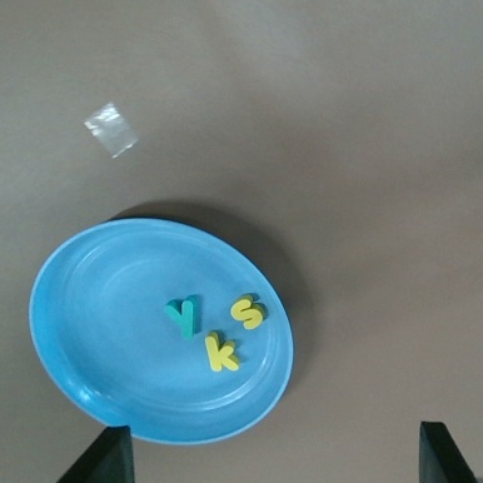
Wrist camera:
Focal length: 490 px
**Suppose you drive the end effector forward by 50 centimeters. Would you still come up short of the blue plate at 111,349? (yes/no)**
No.

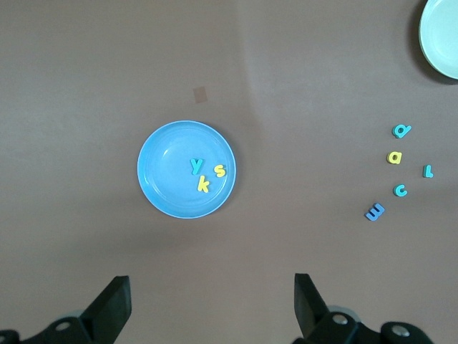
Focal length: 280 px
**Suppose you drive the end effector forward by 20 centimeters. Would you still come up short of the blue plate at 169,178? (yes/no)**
Yes.

